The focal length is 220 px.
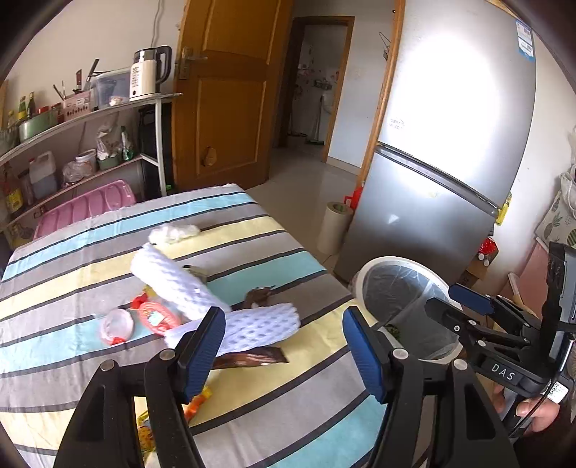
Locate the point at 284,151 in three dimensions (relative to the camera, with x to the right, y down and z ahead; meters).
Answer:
(-0.018, -1.270, 2.601)

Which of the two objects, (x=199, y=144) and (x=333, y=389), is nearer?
(x=333, y=389)

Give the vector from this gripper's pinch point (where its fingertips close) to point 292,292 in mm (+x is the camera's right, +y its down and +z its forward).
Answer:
(8, 14, 132)

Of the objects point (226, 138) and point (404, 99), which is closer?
point (404, 99)

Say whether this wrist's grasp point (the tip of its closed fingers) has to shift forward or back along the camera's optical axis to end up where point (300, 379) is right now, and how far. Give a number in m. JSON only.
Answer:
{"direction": "forward", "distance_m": 0.049}

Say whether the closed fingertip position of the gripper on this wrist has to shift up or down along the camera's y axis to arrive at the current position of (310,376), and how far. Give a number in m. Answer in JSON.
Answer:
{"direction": "down", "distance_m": 0.082}

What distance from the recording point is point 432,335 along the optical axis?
365 millimetres

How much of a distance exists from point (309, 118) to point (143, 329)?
11.965ft

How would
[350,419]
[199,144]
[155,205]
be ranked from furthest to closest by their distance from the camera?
[199,144] → [155,205] → [350,419]

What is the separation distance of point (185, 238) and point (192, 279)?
140mm

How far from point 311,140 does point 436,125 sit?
298.3 centimetres

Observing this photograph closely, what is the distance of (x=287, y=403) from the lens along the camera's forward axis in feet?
0.525

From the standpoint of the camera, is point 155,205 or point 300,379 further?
point 155,205

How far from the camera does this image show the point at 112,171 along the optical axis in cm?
86.6

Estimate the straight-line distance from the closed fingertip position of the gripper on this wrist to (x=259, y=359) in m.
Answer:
0.080

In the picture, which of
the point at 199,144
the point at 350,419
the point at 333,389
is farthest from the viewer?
the point at 199,144

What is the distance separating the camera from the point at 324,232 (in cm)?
108.7

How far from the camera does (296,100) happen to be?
2.645 metres

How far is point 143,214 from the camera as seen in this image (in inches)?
13.48

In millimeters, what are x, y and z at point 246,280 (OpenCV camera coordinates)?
(-49, 34, 266)

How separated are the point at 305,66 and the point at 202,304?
358.4 centimetres

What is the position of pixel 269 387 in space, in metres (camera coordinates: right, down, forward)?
(-0.014, 0.120, 0.170)

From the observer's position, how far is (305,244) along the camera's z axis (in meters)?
1.175

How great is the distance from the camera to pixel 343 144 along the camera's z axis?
225.0 centimetres

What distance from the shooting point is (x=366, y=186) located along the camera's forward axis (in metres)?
0.712

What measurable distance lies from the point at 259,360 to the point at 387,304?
39.3cm

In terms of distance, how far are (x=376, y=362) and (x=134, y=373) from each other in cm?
9.2
